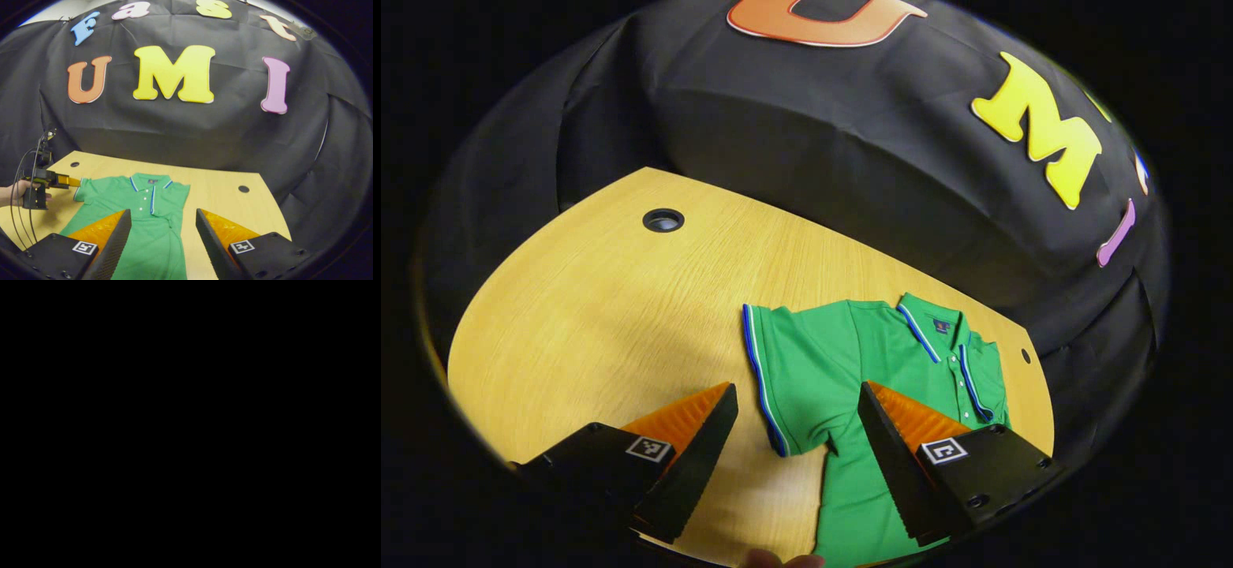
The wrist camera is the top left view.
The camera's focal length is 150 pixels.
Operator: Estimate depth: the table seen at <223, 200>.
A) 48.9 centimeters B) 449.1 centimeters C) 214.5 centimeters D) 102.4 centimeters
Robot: A
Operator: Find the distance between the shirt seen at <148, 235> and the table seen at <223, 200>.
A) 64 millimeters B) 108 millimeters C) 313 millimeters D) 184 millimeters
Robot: C
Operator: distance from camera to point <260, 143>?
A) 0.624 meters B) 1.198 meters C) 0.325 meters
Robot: A
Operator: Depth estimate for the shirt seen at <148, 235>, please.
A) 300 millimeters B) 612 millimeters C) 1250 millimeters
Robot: A
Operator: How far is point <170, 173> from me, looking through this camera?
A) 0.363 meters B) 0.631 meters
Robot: B
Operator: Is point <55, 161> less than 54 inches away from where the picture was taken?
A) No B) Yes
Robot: B
